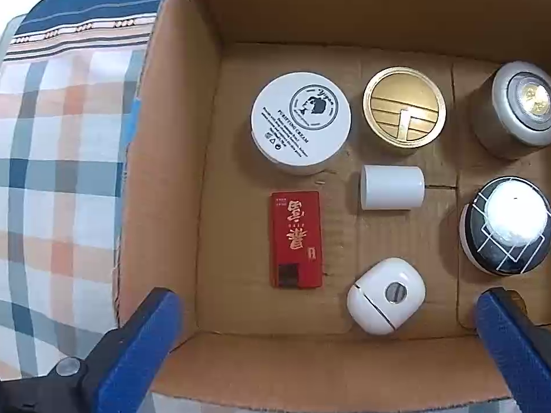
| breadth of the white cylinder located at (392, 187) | 31 mm |
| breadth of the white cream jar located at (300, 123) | 68 mm |
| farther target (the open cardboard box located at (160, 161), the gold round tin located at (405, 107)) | The gold round tin |
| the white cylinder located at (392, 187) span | 47 mm |
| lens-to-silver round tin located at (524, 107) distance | 228 mm |
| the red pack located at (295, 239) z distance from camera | 254 mm |
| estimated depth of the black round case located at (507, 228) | 240 mm |
